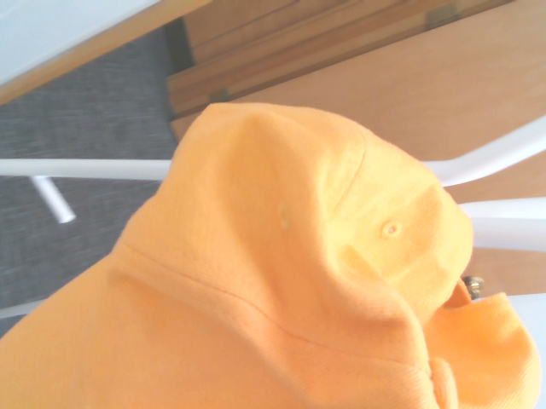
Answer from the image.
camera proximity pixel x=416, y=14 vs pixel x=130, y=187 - Pixel x=416, y=14
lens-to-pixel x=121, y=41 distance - 83 centimetres
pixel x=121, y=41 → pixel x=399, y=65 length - 101 centimetres
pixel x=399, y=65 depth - 161 centimetres
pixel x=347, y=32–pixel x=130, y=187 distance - 91 centimetres
